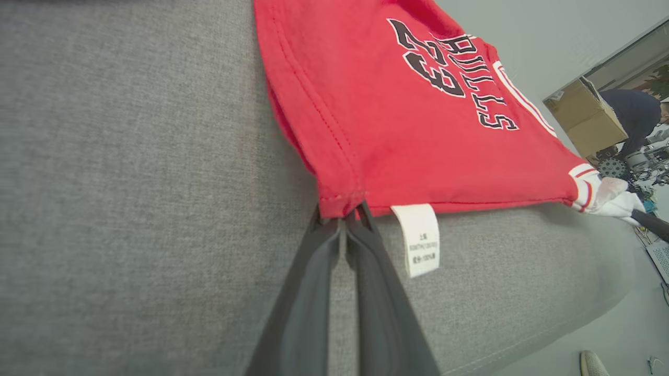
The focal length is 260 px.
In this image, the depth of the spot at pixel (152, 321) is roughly 8 centimeters.
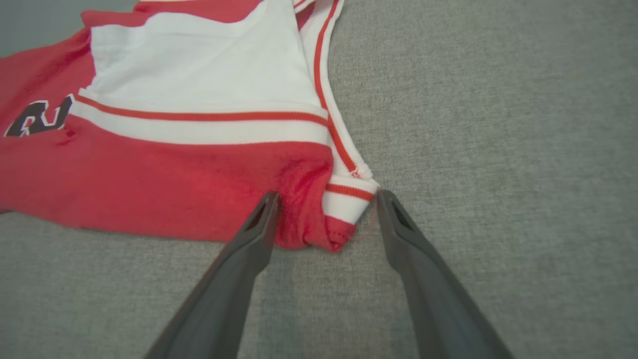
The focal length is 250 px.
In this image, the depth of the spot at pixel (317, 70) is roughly 14 centimeters.
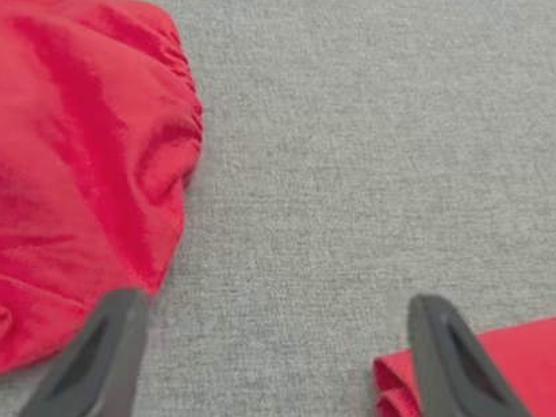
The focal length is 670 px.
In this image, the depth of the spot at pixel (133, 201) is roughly 16 centimeters.
